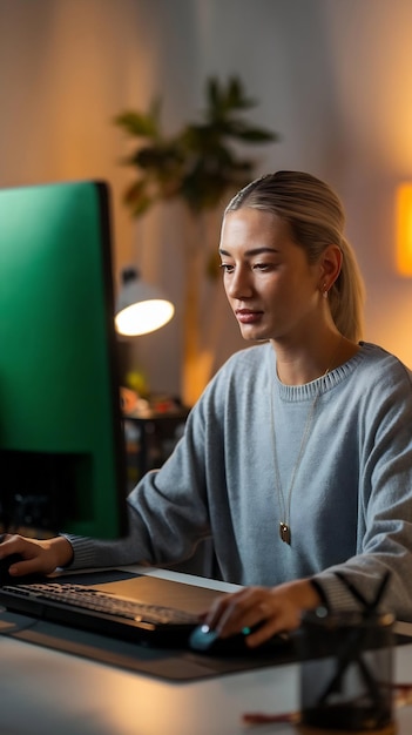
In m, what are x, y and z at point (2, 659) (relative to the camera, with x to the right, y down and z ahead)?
(-0.23, 0.33, 1.30)

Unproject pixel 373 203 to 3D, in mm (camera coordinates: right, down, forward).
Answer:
(650, -634, 4398)

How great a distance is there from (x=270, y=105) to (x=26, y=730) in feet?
13.7

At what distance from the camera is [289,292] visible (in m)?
1.82

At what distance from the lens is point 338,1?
4.48 metres

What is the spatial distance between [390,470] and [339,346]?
0.32 metres

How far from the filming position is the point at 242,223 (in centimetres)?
183

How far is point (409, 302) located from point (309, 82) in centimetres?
109

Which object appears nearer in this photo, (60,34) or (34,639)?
(34,639)

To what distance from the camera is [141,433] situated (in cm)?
438

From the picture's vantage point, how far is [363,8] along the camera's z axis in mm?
4383

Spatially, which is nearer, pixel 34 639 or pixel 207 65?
pixel 34 639

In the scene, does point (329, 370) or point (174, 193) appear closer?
point (329, 370)

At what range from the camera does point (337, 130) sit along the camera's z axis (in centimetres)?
456

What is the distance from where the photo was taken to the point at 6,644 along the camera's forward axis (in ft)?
4.50

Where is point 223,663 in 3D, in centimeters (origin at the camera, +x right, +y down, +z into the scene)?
(2, 33, 127)

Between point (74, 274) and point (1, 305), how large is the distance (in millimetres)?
131

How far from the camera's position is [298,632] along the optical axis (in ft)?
3.44

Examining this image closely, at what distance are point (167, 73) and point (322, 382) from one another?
3.98 metres

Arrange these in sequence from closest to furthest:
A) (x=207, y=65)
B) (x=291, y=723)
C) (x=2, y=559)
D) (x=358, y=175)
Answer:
(x=291, y=723), (x=2, y=559), (x=358, y=175), (x=207, y=65)

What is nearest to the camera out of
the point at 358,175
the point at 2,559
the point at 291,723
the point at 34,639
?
the point at 291,723

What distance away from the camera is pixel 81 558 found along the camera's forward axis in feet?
5.85

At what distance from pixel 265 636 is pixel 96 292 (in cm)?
45
